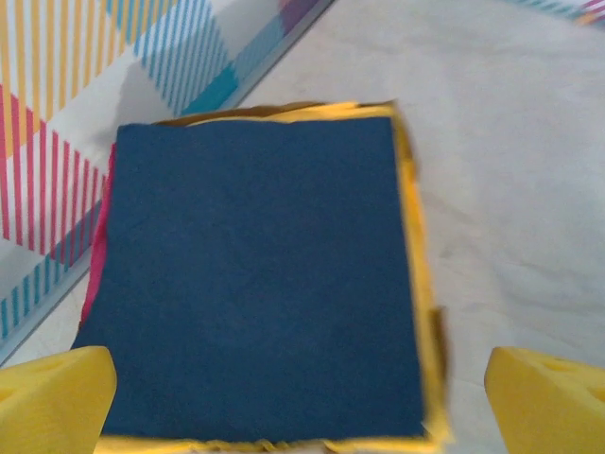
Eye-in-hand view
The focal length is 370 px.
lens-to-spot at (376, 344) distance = 189 mm
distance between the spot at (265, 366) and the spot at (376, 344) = 59 mm
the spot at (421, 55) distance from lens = 340 mm
